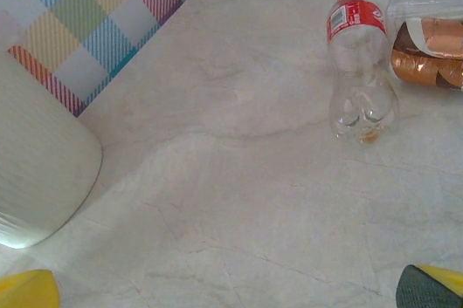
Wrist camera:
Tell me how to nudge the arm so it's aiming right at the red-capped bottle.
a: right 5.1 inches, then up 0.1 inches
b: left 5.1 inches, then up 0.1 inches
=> a
